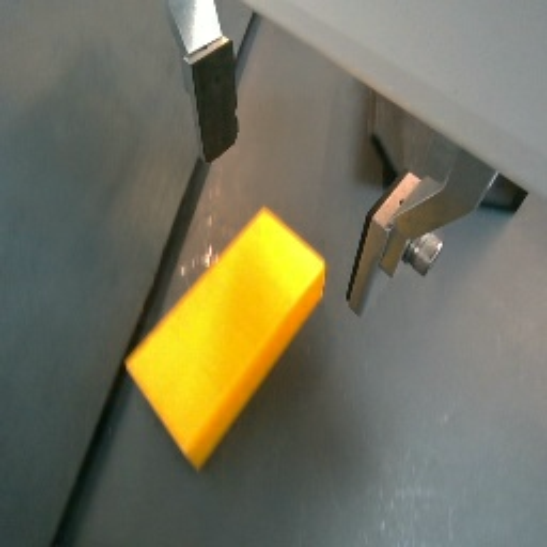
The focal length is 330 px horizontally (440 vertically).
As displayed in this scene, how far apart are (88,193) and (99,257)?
2.9 centimetres

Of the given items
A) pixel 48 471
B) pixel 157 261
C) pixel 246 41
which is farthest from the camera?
pixel 246 41

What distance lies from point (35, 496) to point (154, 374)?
6.3cm

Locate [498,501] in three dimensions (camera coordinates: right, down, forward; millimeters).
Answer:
(109, 80, 155)

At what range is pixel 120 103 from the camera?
0.698 ft

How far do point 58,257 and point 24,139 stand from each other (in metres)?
0.049

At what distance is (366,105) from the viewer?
0.920 ft

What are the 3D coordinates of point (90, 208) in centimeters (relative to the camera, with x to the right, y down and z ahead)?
(-9.9, -2.7, 18.6)

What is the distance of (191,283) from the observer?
213mm

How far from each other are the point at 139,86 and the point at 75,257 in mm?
103

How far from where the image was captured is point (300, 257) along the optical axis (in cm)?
18.3

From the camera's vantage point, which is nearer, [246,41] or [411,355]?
[411,355]

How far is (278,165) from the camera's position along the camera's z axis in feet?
0.835

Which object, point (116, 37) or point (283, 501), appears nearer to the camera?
point (283, 501)

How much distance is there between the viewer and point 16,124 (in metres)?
0.170

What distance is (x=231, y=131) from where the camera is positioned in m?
0.163

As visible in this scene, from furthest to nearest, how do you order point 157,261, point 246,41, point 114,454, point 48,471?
point 246,41
point 157,261
point 114,454
point 48,471

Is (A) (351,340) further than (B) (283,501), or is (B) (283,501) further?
(A) (351,340)

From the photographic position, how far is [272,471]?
0.164 m

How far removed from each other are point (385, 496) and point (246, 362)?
0.082m

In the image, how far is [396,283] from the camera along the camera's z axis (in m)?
0.207

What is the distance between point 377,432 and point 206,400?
0.088 m

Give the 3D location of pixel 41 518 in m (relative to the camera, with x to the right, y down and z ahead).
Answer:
(-0.100, 0.081, 0.146)
